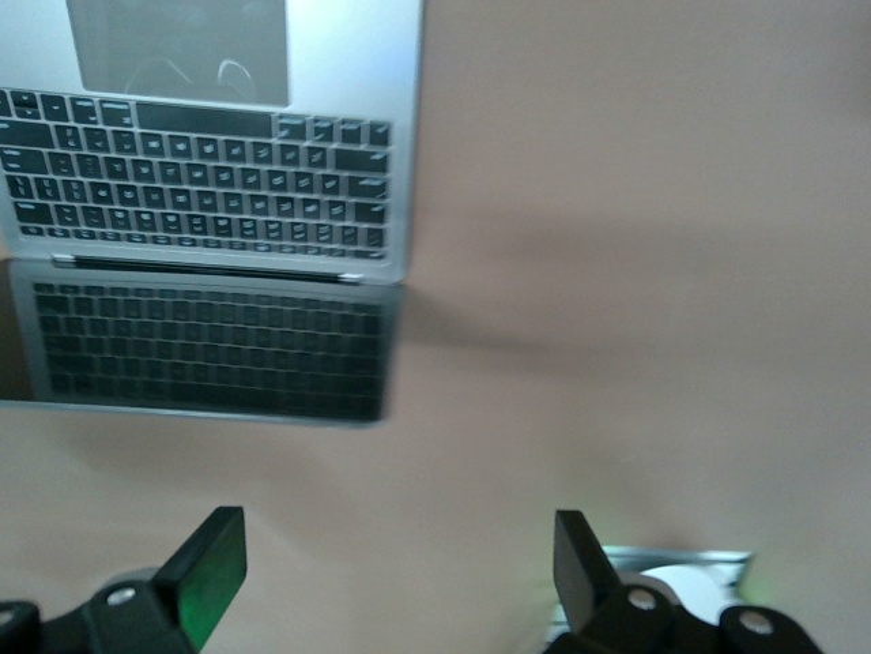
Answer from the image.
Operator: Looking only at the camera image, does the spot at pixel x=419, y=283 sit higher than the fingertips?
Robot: yes
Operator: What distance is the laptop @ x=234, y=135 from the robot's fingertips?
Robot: 31.2 centimetres
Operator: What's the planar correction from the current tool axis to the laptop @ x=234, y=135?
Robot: left: 13.1 centimetres; up: 17.1 centimetres
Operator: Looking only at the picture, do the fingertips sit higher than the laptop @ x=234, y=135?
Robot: no
